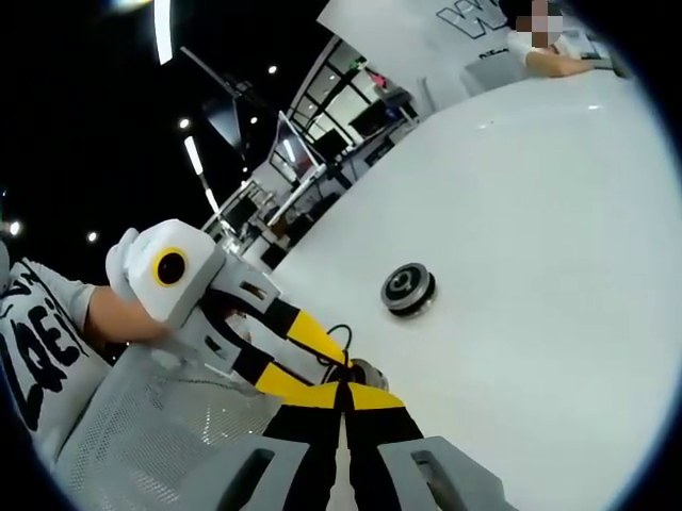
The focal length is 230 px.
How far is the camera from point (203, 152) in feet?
7.94

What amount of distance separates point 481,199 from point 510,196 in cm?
3.4

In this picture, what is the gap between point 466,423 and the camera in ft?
0.26

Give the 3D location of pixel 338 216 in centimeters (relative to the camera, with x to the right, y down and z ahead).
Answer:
(-1.2, -12.1, 50.6)

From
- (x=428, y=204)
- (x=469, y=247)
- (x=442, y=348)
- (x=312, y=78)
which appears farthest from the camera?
(x=312, y=78)

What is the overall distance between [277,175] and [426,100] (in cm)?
341.6

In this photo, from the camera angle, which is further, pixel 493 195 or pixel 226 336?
pixel 493 195

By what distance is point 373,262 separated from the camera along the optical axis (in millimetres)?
251

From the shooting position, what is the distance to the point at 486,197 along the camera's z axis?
18.6 cm

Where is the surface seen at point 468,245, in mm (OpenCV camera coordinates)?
(102, -20, 165)

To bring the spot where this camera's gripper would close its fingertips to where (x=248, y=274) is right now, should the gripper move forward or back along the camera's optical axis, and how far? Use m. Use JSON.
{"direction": "forward", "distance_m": 0.032}

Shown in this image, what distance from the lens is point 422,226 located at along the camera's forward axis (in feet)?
0.76

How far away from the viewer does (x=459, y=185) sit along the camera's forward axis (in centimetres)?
23.6

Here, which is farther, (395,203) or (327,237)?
(327,237)

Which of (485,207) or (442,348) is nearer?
(442,348)

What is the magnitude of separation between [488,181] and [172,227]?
29.6 cm

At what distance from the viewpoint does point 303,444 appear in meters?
0.05

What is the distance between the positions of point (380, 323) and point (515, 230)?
132 mm

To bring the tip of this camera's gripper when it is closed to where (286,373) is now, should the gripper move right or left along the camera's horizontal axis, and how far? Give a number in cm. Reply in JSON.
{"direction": "left", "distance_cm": 3.9}

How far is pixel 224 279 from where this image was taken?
0.15 m

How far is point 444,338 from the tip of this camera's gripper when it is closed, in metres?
0.06

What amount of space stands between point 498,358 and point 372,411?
73 millimetres

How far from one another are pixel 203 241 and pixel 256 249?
3437 millimetres

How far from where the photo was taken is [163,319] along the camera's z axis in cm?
11.0

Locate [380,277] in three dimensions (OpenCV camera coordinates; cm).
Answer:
(3.7, 0.8, 22.1)

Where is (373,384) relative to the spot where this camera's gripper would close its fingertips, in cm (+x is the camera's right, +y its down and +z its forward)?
(1.4, 0.7, -0.5)

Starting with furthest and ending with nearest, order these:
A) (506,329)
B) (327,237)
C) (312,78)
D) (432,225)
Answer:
1. (312,78)
2. (327,237)
3. (432,225)
4. (506,329)
